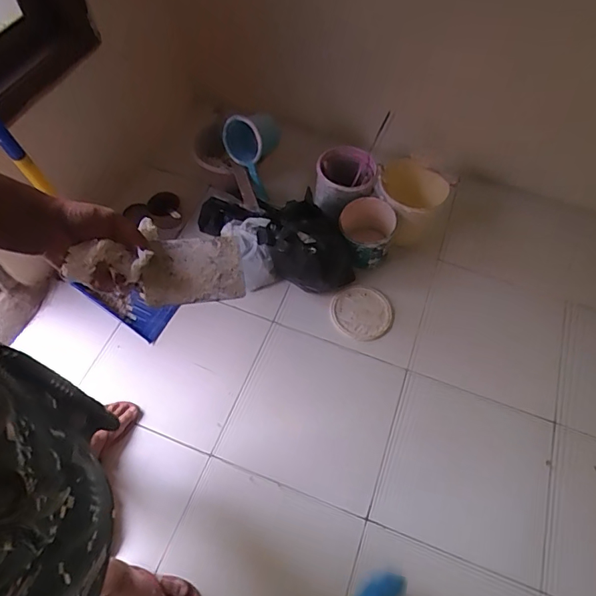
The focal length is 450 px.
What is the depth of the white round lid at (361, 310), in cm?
130.2
